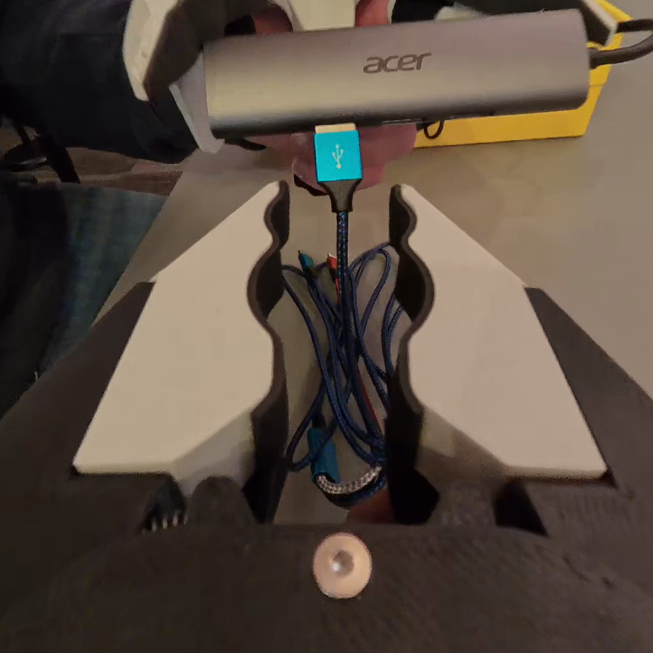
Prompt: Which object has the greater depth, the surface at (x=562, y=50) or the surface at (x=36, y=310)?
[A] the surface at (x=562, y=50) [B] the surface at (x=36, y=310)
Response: [B] the surface at (x=36, y=310)

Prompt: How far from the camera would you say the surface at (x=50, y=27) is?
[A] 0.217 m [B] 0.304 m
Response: [B] 0.304 m

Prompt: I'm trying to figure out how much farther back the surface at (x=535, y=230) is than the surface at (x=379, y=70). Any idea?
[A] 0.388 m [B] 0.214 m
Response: [B] 0.214 m

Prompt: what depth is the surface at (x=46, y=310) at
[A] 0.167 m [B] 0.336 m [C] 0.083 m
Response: [B] 0.336 m

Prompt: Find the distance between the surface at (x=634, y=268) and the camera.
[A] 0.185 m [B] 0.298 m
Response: [B] 0.298 m

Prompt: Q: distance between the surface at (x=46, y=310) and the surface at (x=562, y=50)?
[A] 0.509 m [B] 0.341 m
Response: [B] 0.341 m

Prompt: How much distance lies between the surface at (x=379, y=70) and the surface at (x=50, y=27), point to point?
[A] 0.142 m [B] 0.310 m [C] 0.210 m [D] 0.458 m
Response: [B] 0.310 m

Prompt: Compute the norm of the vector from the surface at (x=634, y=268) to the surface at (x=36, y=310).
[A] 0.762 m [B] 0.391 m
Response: [B] 0.391 m

